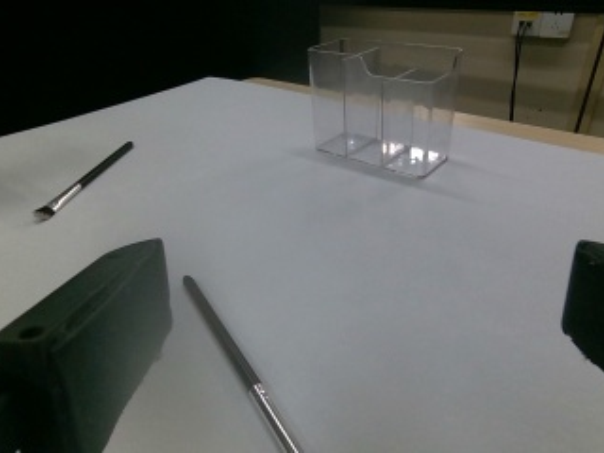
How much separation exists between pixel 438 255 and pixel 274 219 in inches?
5.02

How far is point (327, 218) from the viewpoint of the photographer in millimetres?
319

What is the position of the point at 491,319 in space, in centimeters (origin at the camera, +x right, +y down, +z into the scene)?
(10.5, 5.1, 21.9)

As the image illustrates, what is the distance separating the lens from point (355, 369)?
0.665ft

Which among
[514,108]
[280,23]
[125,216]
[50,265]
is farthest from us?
[514,108]

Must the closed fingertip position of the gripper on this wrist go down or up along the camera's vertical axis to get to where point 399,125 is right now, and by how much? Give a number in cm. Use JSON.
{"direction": "up", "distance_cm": 9.3}

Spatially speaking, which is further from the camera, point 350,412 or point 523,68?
point 523,68

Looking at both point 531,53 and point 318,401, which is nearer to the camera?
point 318,401

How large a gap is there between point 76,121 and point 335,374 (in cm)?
53.4

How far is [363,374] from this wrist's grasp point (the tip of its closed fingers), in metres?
0.11

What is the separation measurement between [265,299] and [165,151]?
274 millimetres

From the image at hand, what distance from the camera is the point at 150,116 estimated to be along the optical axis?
0.57 m

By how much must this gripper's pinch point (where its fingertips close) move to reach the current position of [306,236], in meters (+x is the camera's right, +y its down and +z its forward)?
(-0.012, 0.001, 0.189)

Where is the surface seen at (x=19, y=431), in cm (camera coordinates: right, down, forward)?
(-3.9, 2.8, 5.9)

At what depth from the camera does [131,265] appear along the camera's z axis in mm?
76

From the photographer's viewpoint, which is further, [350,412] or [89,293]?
[350,412]

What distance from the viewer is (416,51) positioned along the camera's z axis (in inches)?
14.23

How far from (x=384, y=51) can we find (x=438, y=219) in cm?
18.0

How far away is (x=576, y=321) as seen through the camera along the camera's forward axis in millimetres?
80

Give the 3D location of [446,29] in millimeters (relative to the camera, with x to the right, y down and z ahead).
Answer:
(510, -695, 1404)

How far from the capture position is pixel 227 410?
0.19 metres

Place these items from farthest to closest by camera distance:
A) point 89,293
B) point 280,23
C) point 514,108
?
point 514,108 > point 280,23 > point 89,293

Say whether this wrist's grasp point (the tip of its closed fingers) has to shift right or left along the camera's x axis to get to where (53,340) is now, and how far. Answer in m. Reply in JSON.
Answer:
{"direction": "left", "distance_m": 0.049}

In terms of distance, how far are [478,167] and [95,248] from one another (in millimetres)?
328

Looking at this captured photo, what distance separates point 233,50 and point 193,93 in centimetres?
59.3

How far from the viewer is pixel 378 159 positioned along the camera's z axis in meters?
0.38

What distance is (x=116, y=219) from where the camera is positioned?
0.34 m
